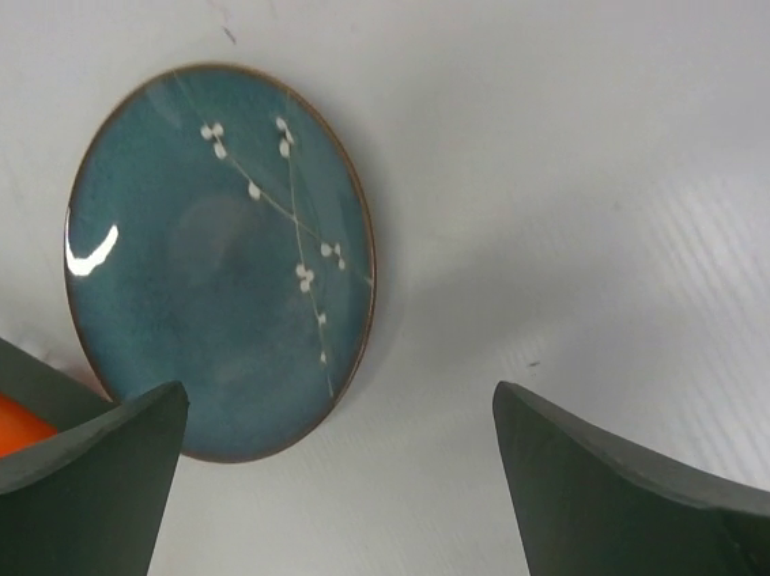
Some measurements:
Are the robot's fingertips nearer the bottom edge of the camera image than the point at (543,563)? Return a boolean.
False.

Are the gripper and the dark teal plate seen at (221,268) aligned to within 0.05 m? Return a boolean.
false

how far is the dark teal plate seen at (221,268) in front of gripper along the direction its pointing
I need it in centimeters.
Around 14.2 cm to go.

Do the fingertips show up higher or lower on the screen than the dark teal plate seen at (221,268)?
The fingertips are lower in the frame.

